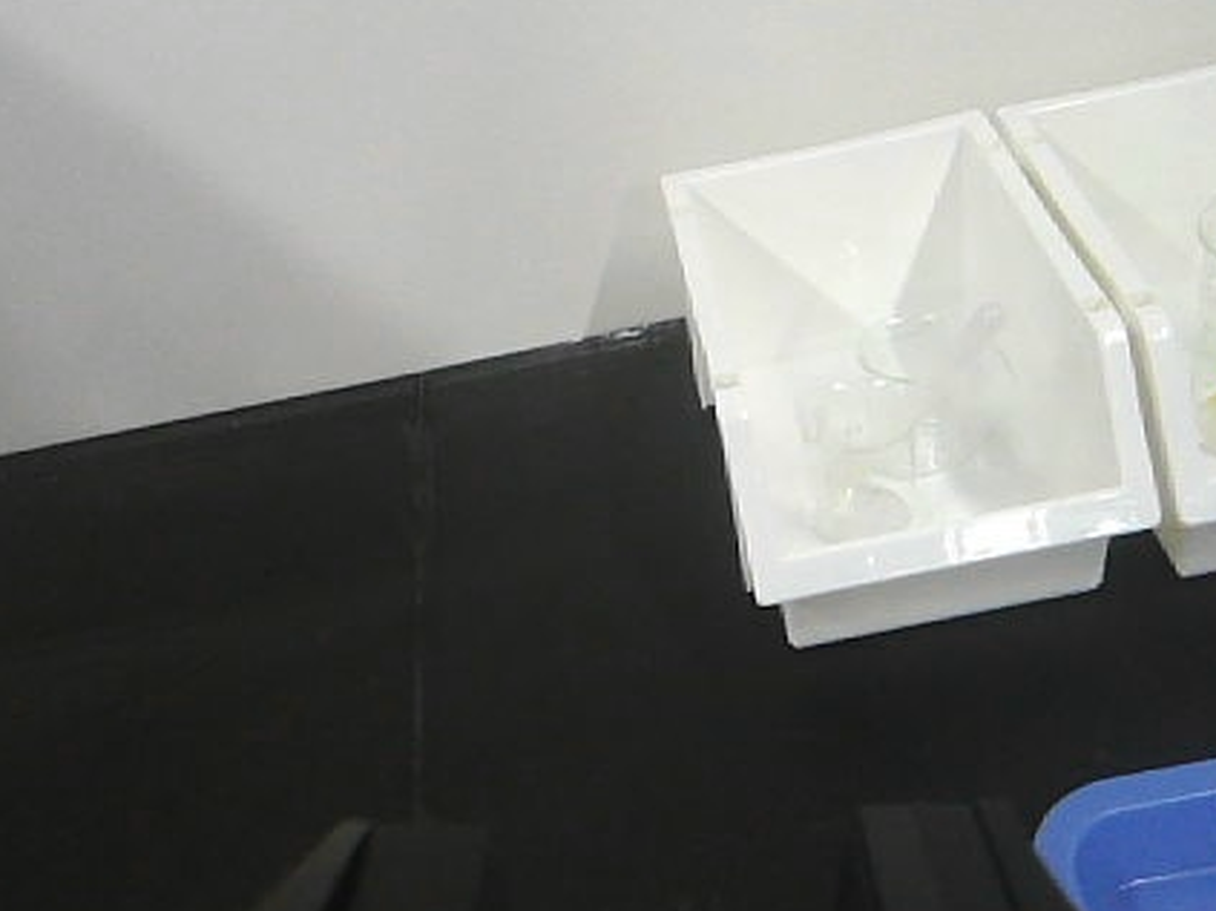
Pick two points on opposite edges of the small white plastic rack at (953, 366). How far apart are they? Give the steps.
Physical span ~ 15.2 cm
Edge pixels: (718, 416), (1126, 331)
Span in pixels = sqrt((1126 - 718)**2 + (416 - 331)**2) = 417 px
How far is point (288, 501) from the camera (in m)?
0.711
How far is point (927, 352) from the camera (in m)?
0.665
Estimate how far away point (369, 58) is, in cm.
66.4
